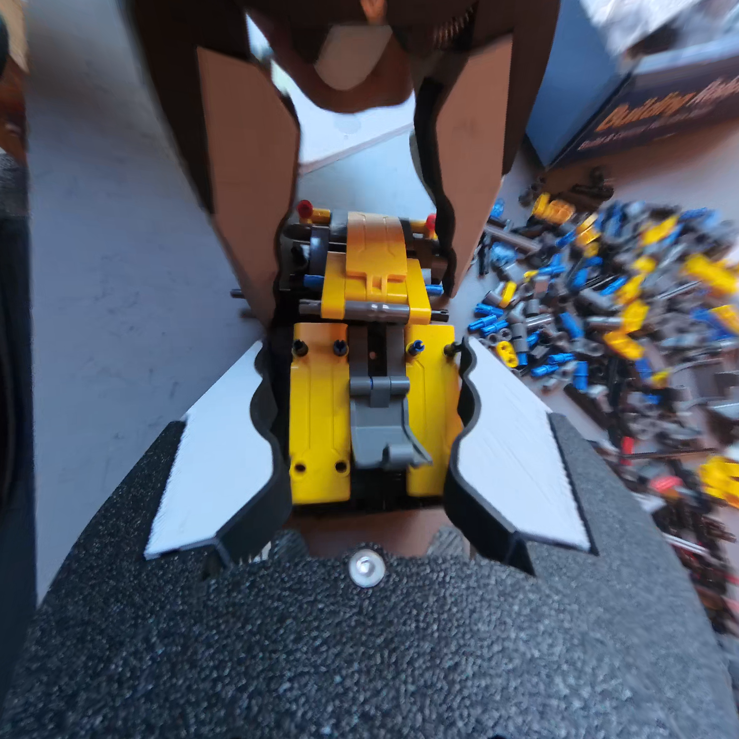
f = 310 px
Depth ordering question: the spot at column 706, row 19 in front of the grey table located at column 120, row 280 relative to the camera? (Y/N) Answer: N.
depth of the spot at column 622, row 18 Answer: 18.4 cm.
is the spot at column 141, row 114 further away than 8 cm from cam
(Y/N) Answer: Y.
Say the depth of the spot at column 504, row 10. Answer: 8.4 cm.
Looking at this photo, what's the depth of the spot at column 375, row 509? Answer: 13.1 cm.
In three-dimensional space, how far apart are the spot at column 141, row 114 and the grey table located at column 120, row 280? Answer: 9.9 cm.
